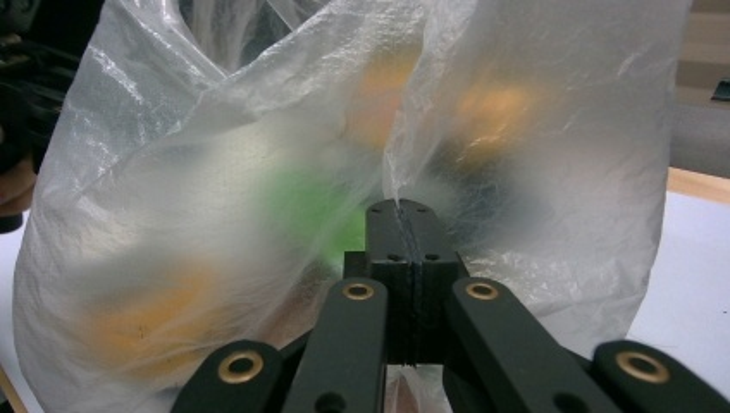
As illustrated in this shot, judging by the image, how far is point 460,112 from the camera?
13.7 centimetres

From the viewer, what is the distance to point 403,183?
136 mm

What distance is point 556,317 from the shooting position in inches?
6.06

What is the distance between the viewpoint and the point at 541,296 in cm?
15.3

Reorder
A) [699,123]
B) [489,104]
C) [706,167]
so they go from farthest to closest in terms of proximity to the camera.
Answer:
[699,123]
[706,167]
[489,104]

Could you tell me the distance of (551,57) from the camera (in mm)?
135

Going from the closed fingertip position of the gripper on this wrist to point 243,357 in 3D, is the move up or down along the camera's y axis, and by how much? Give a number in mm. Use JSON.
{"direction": "down", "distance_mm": 18}

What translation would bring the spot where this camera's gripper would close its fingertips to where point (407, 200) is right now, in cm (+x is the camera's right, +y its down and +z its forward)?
(0.6, -0.9, 1.9)

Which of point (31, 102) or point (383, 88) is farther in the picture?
point (31, 102)

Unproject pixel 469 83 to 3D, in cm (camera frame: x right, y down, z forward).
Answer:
(3.8, -4.4, 13.4)

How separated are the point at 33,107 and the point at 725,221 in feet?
1.74

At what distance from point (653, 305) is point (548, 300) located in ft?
0.67

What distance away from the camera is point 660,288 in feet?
0.98

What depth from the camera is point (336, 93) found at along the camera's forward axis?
137 mm

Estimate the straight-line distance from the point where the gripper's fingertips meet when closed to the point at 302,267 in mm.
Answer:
45

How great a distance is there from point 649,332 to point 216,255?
30.3 cm

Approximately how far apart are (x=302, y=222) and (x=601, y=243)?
0.12 meters

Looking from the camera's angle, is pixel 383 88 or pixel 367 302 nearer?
pixel 367 302

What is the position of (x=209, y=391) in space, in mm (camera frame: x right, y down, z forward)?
(-22, 26, 53)

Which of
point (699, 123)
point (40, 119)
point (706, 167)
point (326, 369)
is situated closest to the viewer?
point (326, 369)

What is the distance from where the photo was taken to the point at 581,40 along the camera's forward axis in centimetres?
13.3

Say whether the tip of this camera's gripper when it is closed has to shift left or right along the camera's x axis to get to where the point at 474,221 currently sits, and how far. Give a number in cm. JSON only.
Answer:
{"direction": "right", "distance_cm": 3.4}

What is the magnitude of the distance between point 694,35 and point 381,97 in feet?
4.59

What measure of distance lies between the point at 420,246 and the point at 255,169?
0.249ft

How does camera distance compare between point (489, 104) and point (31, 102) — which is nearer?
point (489, 104)

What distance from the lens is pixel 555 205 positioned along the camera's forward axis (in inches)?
5.89

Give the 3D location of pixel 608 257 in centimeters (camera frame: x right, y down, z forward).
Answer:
(10.4, 2.2, 15.8)
